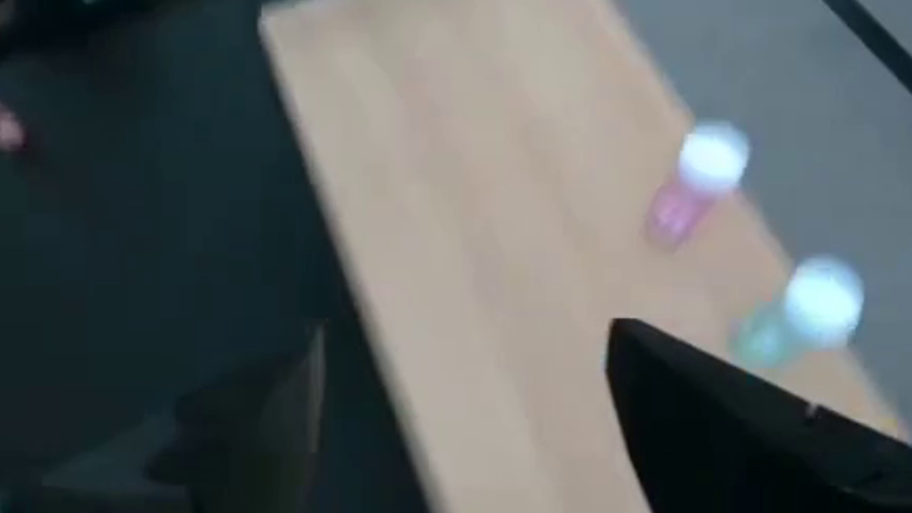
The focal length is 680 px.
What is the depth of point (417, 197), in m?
0.350
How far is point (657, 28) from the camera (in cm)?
164.1
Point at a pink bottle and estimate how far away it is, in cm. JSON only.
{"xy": [714, 153], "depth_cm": 28.3}
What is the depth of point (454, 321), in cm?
32.1
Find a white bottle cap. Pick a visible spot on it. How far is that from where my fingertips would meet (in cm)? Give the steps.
Where the fingertips would meet: pixel (464, 345), depth ≈ 10.9 cm
White bottle cap: pixel (825, 290), depth ≈ 25.7 cm
Ahead = object depth − fingertip depth = 25.7 − 10.9 = 14.8 cm
Right of the fingertips ≈ 15.3 cm
Down from the fingertips ≈ 0.4 cm
Distance = √(ahead² + right² + down²) = √(14.8² + 15.3² + 0.4²) = 21.3 cm
